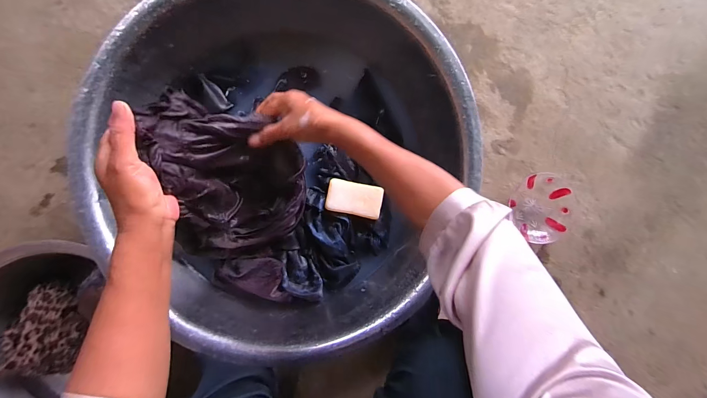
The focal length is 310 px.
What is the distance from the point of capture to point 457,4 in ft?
2.28

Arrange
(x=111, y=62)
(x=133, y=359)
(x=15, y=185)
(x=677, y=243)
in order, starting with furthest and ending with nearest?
(x=677, y=243) → (x=15, y=185) → (x=111, y=62) → (x=133, y=359)

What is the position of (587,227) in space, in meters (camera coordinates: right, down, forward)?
(0.536, 0.065, 0.702)

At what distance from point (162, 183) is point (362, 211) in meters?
0.34

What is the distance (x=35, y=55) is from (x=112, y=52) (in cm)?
36.6

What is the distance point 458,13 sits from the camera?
2.277 ft

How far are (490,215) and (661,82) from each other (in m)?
0.74

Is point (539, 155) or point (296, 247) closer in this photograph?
point (296, 247)

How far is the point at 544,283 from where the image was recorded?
0.28 meters

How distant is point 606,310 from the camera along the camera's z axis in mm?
731

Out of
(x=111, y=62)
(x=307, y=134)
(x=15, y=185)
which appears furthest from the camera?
(x=15, y=185)

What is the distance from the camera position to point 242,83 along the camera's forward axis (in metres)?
0.61

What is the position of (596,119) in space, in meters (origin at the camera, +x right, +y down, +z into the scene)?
(0.569, -0.186, 0.717)

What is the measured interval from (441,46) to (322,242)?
0.40 meters

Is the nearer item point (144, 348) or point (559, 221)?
point (144, 348)

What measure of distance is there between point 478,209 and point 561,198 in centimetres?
47.8

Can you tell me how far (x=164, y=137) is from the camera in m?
0.34

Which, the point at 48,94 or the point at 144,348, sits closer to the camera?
the point at 144,348

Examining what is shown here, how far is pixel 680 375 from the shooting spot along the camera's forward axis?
78.0cm

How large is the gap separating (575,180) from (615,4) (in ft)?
1.29

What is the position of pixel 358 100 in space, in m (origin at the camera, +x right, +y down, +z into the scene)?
(0.011, -0.197, 0.611)

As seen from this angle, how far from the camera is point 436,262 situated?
34.6 centimetres

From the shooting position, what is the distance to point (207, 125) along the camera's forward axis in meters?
0.36
